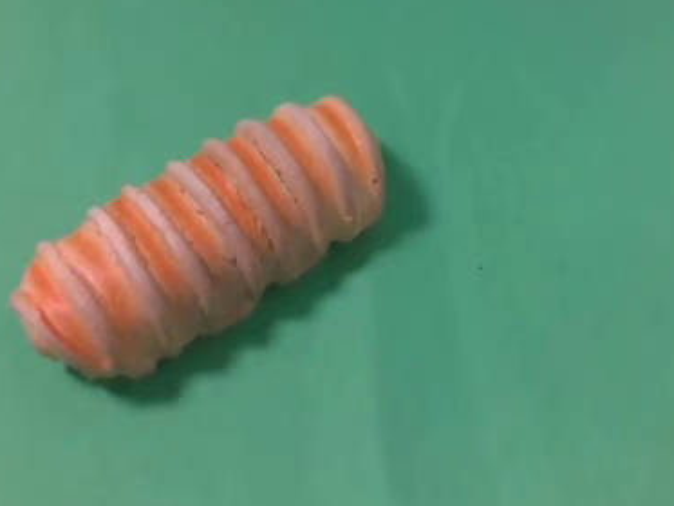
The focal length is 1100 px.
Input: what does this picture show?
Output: a striped orange and pale ridged roll sitting on a green surface.
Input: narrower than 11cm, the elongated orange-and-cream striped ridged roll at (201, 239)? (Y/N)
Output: Y
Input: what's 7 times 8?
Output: it's 56
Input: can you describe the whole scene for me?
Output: a ridged, roll-shaped object with orange and pale pinkish-cream stripes lies at an angle on a plain green surface. it's over on the left side and casts a shadow to its lower right. the rest of the surface is mostly empty.
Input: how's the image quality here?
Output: it's a bit soft and blurry, but lit well enough to make things out.
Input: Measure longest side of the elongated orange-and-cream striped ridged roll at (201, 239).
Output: 14.1cm
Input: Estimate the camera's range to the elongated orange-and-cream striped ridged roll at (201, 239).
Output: 37.6cm
